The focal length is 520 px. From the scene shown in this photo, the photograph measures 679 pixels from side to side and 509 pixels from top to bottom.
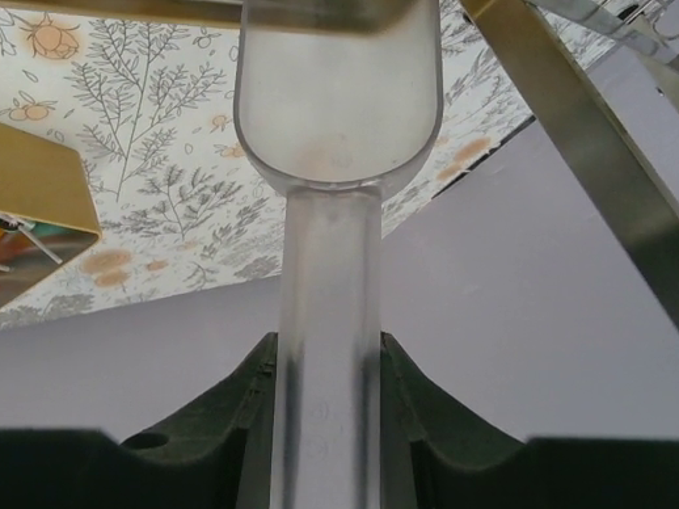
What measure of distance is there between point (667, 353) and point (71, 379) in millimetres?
561

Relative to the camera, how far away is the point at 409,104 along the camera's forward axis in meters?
0.122

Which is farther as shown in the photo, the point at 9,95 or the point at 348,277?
the point at 9,95

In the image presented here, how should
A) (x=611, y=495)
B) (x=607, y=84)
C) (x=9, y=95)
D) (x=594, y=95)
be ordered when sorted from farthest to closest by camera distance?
1. (x=607, y=84)
2. (x=9, y=95)
3. (x=594, y=95)
4. (x=611, y=495)

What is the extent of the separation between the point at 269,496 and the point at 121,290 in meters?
0.464

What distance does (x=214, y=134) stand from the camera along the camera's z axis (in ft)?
1.086

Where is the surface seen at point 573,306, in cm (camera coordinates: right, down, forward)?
(24.2, 5.3, 53.7)

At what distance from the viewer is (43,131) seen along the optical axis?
260mm

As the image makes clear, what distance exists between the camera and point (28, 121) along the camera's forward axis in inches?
9.80

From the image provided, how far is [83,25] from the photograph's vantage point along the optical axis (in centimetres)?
21.0

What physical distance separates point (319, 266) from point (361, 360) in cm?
2.3

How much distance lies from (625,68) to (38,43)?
488 millimetres

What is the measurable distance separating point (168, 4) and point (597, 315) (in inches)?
19.66

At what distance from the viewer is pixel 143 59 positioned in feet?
0.798

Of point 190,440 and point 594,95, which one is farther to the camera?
point 594,95

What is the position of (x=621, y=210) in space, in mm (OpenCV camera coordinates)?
(93, -14, 169)

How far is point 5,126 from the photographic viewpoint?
0.235m

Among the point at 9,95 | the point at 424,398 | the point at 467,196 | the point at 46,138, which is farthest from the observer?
the point at 467,196

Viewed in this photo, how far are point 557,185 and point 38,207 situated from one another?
1.568 ft

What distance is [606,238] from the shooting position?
19.86 inches

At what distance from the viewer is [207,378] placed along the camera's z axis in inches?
3.39

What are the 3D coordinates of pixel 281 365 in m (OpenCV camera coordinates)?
(-0.013, 0.025, 0.119)

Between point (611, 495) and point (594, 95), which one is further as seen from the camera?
point (594, 95)
